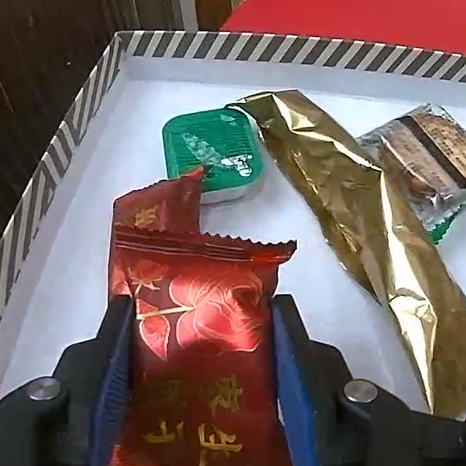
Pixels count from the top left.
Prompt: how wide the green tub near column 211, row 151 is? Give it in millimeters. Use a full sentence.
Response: The width across the green tub near column 211, row 151 works out to 45 mm.

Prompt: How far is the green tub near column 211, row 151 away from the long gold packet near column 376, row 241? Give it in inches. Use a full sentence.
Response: Measured in 3D, the distance from the green tub near column 211, row 151 to the long gold packet near column 376, row 241 is 3.4 in.

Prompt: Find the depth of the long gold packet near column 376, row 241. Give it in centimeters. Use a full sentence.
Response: Seen from the camera, the long gold packet near column 376, row 241 lies at a depth of 15.2 cm.

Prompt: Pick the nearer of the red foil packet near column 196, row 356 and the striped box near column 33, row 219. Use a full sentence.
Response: Weighing the red foil packet near column 196, row 356 against the striped box near column 33, row 219 for camera distance, the nearer is the red foil packet.

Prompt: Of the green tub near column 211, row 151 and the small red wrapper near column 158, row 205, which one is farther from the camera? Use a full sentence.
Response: In terms of distance to the camera, between the small red wrapper near column 158, row 205 and the green tub near column 211, row 151 the larger belongs to the green tub.

